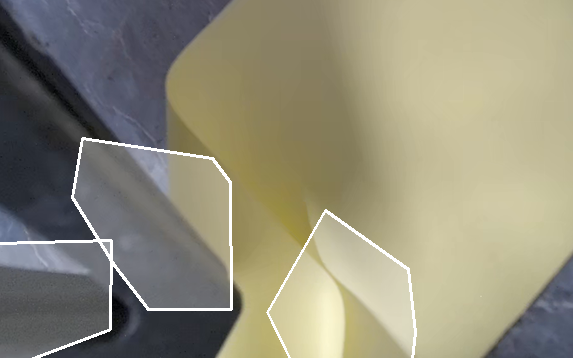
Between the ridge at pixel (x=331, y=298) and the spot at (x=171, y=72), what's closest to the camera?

the ridge at pixel (x=331, y=298)

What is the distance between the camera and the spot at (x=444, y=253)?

around 3.5 inches

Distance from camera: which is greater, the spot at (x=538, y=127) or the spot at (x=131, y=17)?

the spot at (x=131, y=17)

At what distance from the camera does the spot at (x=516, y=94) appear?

around 3.3 inches

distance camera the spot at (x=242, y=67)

around 4.5 inches

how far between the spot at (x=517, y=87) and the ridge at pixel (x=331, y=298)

around 2.4 inches

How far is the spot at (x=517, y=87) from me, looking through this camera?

around 3.3 inches

